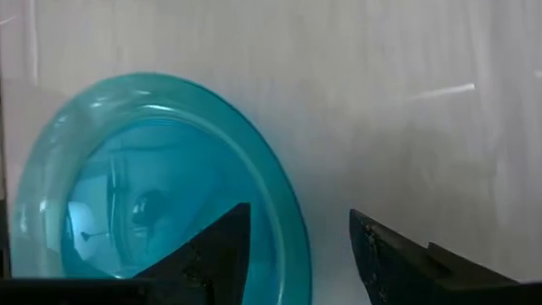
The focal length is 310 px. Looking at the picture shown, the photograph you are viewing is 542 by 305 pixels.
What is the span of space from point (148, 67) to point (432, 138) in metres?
0.14

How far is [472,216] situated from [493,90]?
42 millimetres

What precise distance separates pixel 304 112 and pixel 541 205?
8.5cm

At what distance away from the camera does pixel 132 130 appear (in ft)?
0.54

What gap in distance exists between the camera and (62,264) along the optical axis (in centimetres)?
17.9

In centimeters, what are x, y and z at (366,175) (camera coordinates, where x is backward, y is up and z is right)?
(-12.0, -0.9, 3.6)

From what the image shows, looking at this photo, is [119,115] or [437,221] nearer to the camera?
[437,221]

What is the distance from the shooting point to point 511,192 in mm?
102

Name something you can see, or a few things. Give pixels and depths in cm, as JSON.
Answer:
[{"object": "translucent turquoise-blue plate", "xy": [157, 182], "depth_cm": 15.4}]

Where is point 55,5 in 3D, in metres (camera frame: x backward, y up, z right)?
(-0.193, 0.092, -0.134)

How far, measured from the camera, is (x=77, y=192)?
0.587ft

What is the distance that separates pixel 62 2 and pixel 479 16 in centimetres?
22.0

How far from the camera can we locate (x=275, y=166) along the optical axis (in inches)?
5.27

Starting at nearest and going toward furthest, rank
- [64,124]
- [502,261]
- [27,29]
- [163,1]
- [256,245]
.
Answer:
[502,261] < [256,245] < [163,1] < [64,124] < [27,29]

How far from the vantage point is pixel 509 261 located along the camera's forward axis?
10.2 centimetres

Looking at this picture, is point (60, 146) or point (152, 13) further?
point (60, 146)

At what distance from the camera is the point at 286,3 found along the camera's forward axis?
13.4cm

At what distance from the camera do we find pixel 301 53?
0.13 metres
